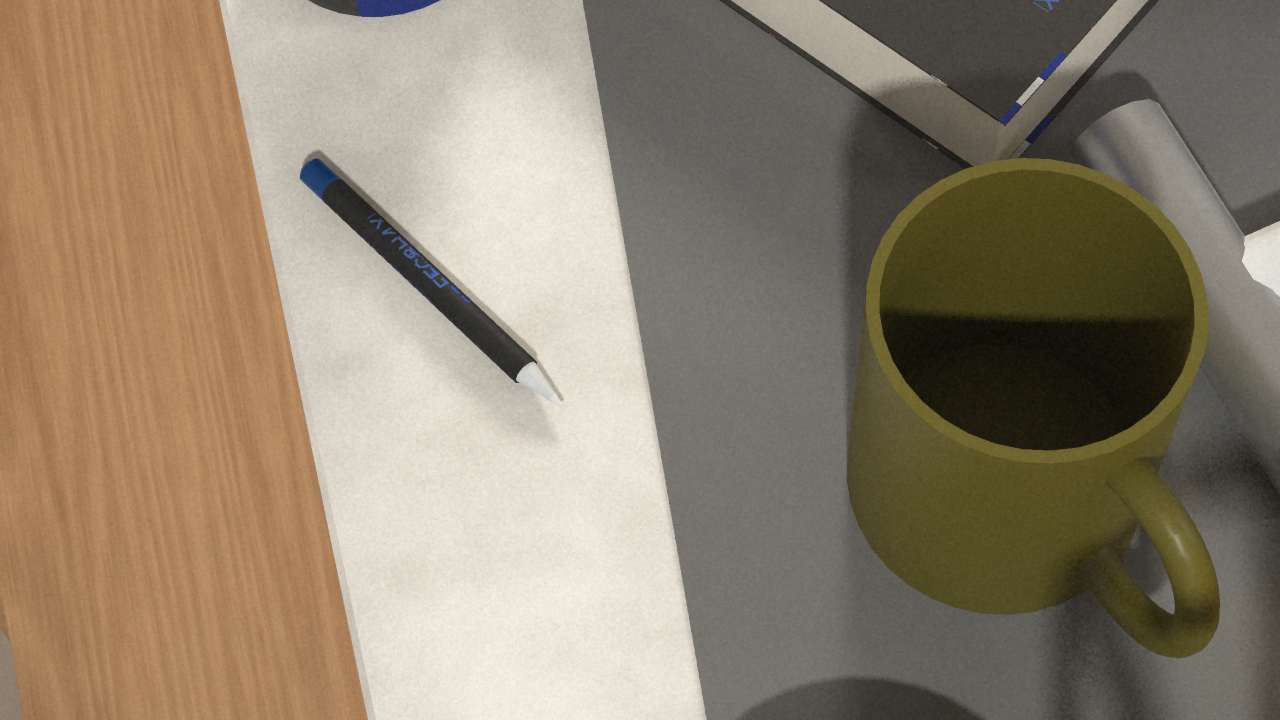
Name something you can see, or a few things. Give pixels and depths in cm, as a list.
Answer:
- pen (426,278): 68.6 cm

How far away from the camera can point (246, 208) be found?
170.1cm

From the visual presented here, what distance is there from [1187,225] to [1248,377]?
43mm

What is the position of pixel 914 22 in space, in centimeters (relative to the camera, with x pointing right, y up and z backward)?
(7.1, 8.8, -68.3)

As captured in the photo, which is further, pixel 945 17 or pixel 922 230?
pixel 945 17

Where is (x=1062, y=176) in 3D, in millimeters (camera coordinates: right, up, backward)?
(95, 41, -594)

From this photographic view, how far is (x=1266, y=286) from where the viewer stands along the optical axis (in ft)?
2.159

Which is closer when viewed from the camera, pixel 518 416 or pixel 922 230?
pixel 922 230

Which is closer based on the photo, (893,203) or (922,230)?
(922,230)

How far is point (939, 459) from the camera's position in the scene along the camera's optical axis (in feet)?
1.898

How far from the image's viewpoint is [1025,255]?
63.1 centimetres

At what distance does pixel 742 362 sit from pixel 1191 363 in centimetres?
14.3

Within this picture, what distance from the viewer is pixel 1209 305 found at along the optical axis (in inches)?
25.84

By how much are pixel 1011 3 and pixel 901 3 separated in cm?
2.9

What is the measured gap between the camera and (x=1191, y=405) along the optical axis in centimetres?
67.1

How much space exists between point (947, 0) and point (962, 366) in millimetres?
96

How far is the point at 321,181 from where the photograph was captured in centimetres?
69.9

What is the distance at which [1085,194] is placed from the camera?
0.598 metres
